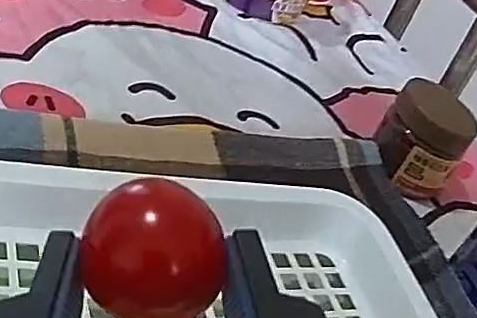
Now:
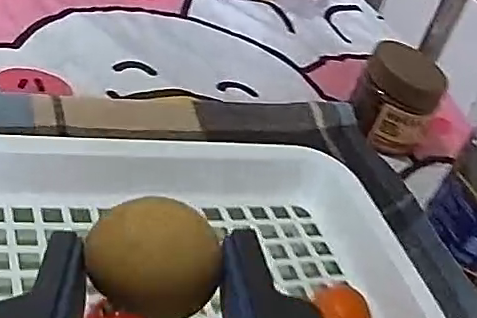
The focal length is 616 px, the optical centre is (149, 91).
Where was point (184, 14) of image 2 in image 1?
[204, 34]
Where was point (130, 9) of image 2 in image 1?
[148, 25]
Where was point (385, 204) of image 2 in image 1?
[410, 253]
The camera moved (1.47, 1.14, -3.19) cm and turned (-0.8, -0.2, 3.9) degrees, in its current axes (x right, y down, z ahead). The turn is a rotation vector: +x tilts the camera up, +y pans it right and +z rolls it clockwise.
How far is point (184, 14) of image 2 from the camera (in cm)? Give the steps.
Same point in image 1: (204, 34)
Lens distortion: small
With the camera's turn undone = (204, 34) rotated by (0.8, 0.2, -3.9) degrees = (202, 22)
Parallax in x = 202 - 184 = 18 px
Pixels from centre = 202 - 149 = 53 px
Depth = (focal length * move right - pixels from centre * move ahead) / parallax = (616 * 1.47 - 53 * (-3.19)) / 18 = (905.52 - (-169.07)) / 18 = 1074.59 / 18 = 59.7 cm
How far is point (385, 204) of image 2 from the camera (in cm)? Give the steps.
Same point in image 1: (410, 253)
Lens distortion: too large to triangulate
Estimated depth: about 40.8 cm
